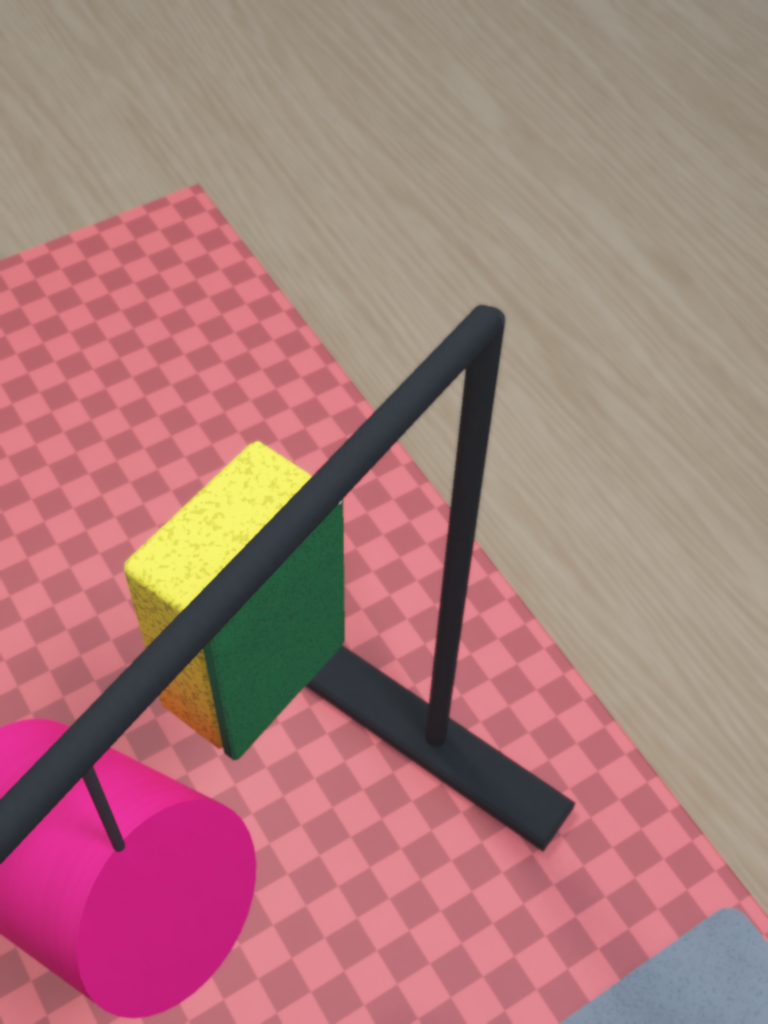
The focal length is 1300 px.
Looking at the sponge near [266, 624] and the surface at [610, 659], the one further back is the surface at [610, 659].
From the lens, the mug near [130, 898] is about 41 cm away.
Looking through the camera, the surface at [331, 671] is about 72 cm away.
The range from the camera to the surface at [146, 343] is 87 cm.
